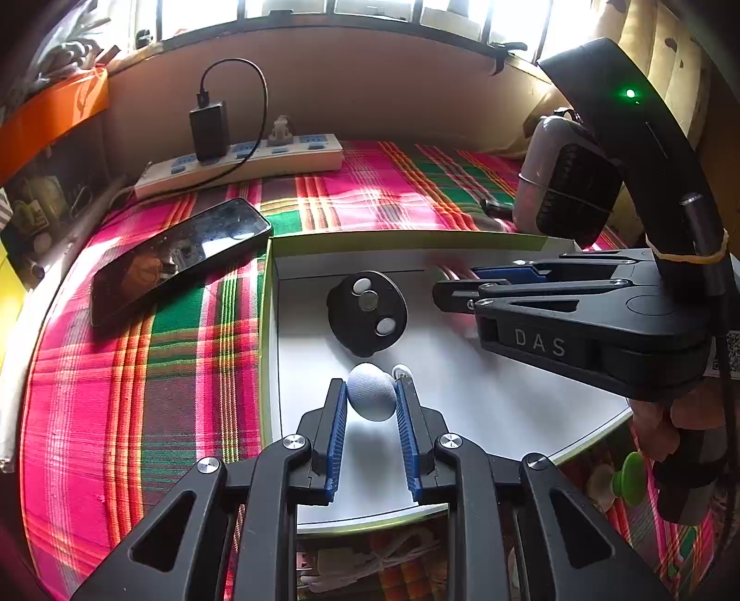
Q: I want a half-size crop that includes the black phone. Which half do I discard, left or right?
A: right
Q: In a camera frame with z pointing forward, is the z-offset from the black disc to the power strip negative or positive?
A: positive
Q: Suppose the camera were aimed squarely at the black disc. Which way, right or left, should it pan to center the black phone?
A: left
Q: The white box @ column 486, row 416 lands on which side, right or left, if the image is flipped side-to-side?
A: left
